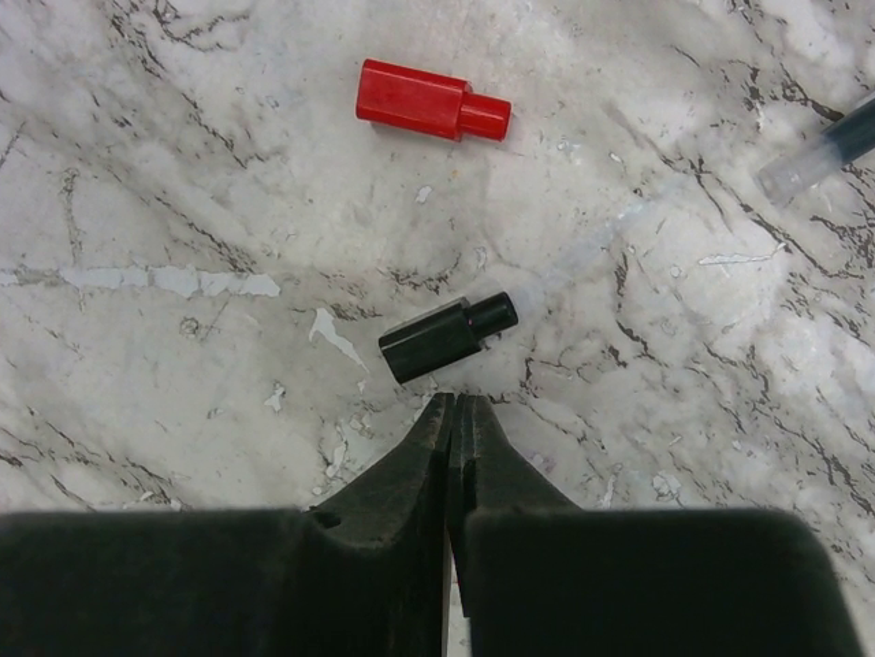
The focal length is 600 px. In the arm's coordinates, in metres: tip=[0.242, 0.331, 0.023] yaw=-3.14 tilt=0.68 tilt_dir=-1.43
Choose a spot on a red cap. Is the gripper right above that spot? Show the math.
Red cap: pixel (420, 101)
Going straight down, the gripper lands at: (464, 394)
Error right in the picture ≈ -0.007 m
Error up in the picture ≈ 0.072 m
Picture right, in the arm's axes = (cos(yaw), sin(yaw)) = (cos(-3.14), sin(-3.14)) = (-1.000, -0.002)
Picture up, in the arm's axes = (-sin(yaw), cos(yaw)) = (0.002, -1.000)
Move = error right × picture right + error up × picture up = -0.007 × (-1.000, -0.002) + 0.072 × (0.002, -1.000) = (0.007, -0.072) m
New position = tip + move = (0.242, 0.331) + (0.007, -0.072) = (0.249, 0.259) m
Distance to move = √(0.007² + (-0.072)²) = 0.072 m
Lined up (within 0.02 m)? 0.072 ≥ 0.02, so no
